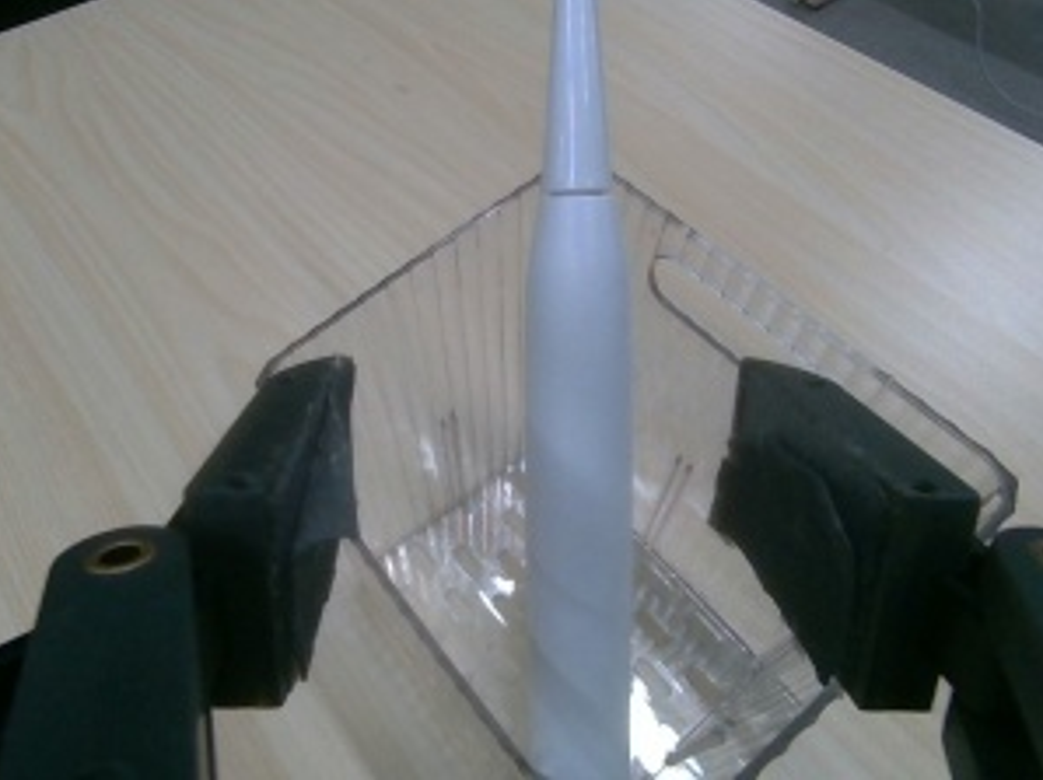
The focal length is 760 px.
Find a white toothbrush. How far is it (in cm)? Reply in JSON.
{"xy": [575, 414], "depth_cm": 15.6}
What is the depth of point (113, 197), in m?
0.34
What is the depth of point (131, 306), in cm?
30.4
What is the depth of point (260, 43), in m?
0.41
